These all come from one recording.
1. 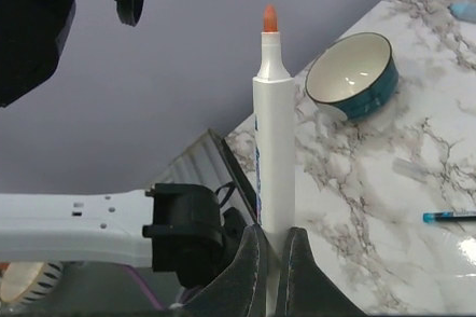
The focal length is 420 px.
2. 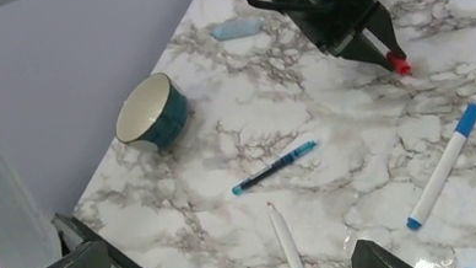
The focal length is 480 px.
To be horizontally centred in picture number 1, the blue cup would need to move left.
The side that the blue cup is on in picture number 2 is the left.
